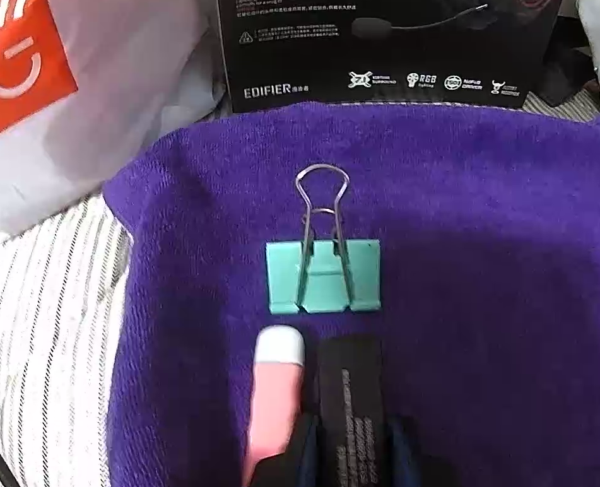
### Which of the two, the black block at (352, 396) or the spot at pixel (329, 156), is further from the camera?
spot at pixel (329, 156)

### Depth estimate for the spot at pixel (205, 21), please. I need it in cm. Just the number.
19.7

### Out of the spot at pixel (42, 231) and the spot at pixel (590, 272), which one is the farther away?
spot at pixel (42, 231)

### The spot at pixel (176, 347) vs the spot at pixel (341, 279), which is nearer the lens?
spot at pixel (176, 347)

